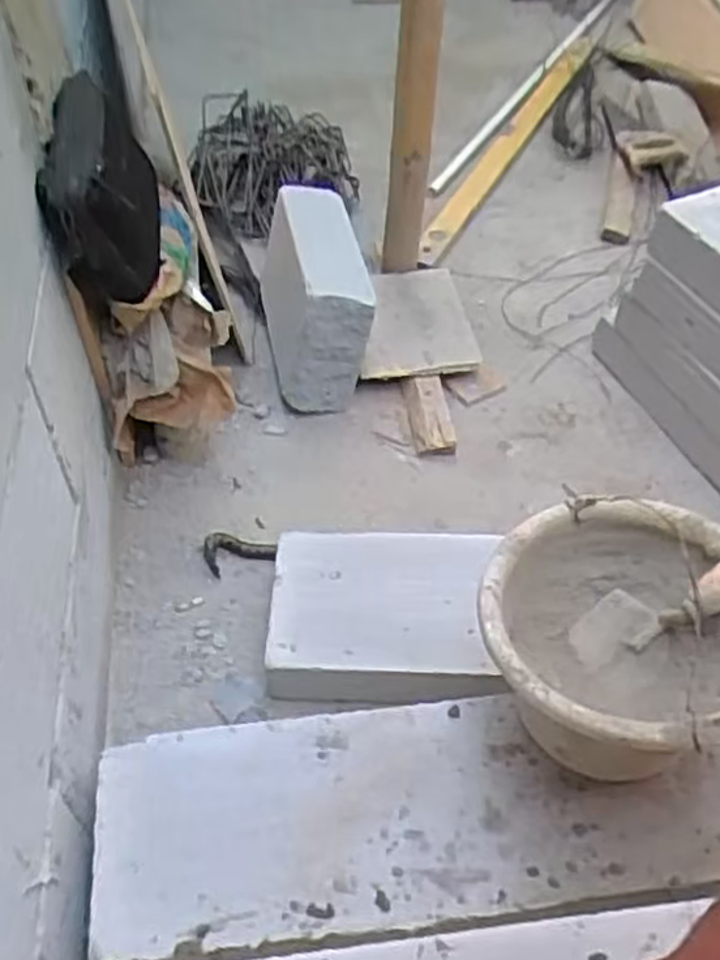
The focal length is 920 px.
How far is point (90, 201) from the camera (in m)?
1.08
